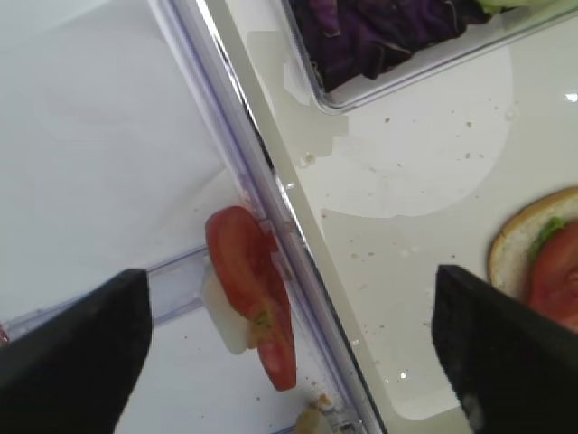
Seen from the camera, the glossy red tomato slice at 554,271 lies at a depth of 9.3 inches.
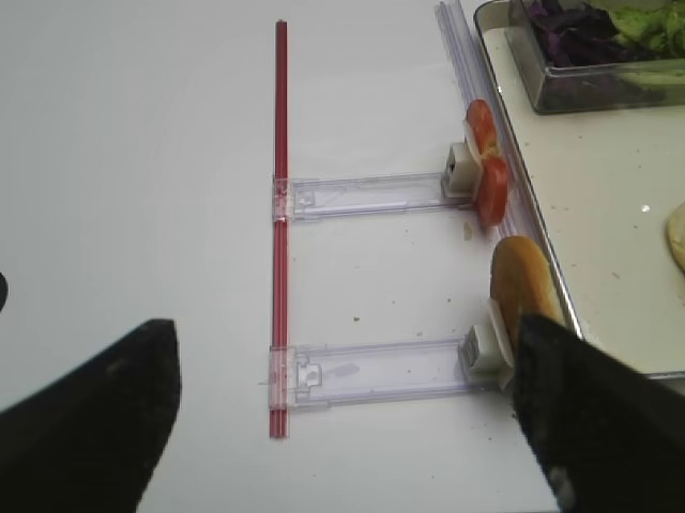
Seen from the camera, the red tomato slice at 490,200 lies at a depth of 13.7 inches.
